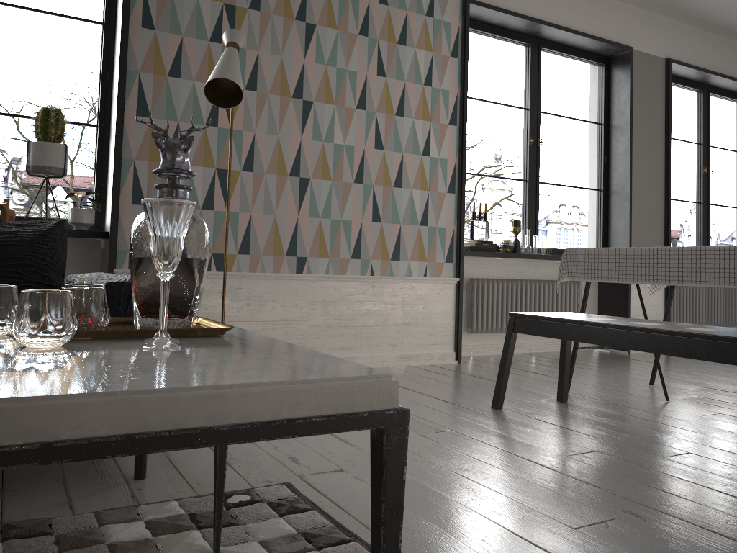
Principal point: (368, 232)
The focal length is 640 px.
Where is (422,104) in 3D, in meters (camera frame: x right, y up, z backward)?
(0.38, 0.90, -4.43)

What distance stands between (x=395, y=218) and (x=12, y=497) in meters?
2.93

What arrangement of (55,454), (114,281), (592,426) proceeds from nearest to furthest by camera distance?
(55,454) < (114,281) < (592,426)

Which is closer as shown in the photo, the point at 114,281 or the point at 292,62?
the point at 114,281

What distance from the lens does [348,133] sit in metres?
4.13

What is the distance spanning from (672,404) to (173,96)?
314 cm

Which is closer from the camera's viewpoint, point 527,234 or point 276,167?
point 276,167

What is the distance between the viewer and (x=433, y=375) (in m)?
3.91

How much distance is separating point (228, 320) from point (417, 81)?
6.78 feet

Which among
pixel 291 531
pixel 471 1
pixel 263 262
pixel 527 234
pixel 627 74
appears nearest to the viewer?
pixel 291 531

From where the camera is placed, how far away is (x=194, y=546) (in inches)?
55.2

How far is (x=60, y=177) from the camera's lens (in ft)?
10.7

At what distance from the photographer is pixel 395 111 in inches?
170

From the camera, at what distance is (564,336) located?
8.83ft

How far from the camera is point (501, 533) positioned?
157 centimetres

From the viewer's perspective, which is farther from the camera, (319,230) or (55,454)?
(319,230)

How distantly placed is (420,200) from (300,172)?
91 cm

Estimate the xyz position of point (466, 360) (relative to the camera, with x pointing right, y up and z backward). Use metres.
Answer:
(0.71, -0.93, -4.62)

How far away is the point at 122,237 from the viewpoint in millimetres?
3427

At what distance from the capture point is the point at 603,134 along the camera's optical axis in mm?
5607

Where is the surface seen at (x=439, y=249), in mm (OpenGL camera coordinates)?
(496, -116, -4451)

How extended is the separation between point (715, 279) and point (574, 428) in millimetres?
881

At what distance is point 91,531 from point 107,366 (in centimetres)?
90
